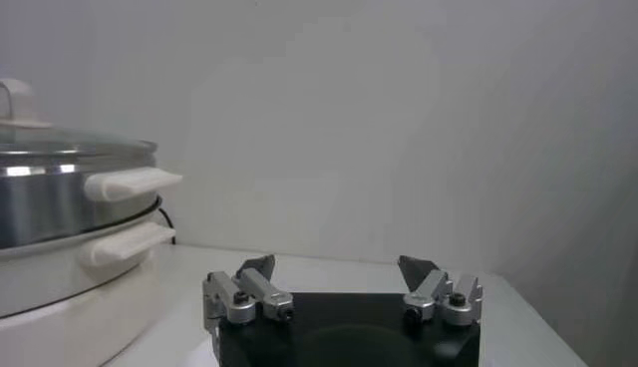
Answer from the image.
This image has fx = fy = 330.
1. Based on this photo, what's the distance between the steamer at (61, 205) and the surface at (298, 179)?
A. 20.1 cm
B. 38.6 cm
B
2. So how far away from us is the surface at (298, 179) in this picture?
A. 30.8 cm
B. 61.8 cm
B
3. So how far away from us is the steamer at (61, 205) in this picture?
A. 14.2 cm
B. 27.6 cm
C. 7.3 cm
B
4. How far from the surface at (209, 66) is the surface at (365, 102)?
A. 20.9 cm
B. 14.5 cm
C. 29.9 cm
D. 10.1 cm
C
